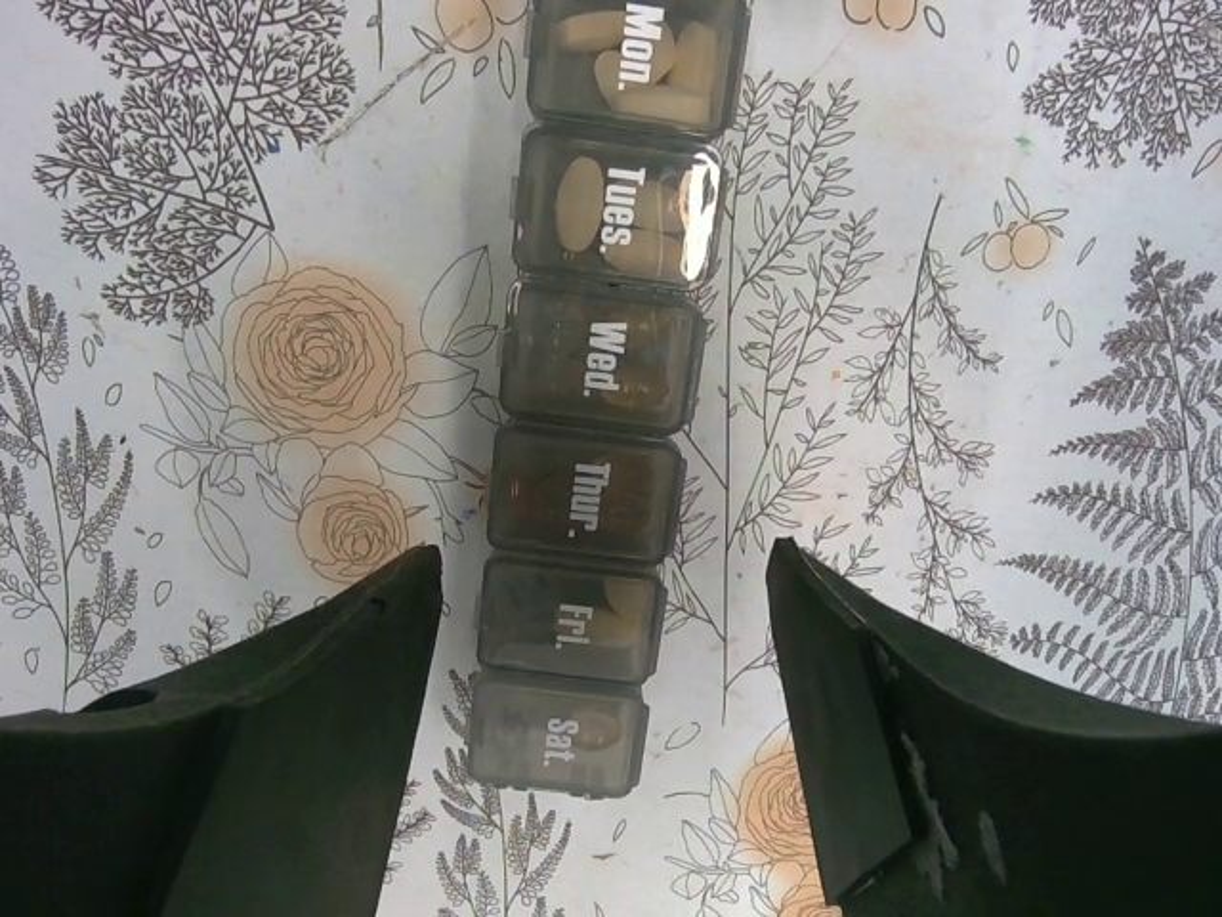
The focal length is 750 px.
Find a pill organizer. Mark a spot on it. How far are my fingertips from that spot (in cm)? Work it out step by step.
Where the fingertips would meet: at (604, 563), depth ≈ 14.9 cm
Pill organizer: at (541, 730), depth ≈ 16.8 cm
Forward = object depth - fingertip depth = 16.8 - 14.9 = 1.9 cm
Right of the fingertips ≈ -1.4 cm
Down from the fingertips ≈ 4.0 cm
Straight-line distance = √(forward² + right² + down²) = √(1.9² + (-1.4)² + 4.0²) = 4.6 cm
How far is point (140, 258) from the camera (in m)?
0.159
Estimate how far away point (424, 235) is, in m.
0.162
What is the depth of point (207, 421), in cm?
16.8
